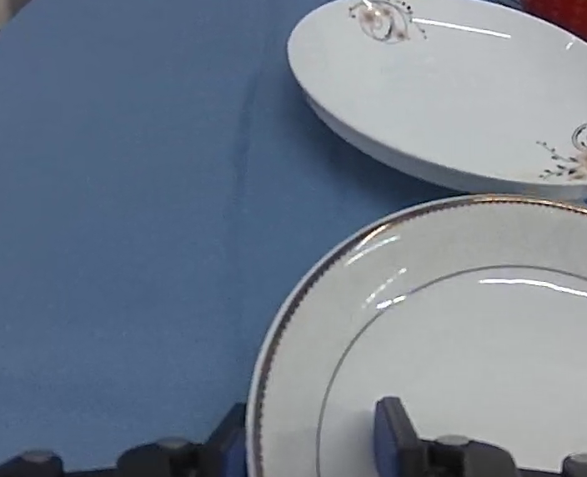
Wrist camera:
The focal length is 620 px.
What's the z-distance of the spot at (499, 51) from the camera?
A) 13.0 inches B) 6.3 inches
A
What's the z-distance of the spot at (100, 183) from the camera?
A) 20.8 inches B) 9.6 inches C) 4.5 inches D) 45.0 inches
B
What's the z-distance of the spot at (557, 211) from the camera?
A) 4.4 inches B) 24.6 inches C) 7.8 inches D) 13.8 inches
C
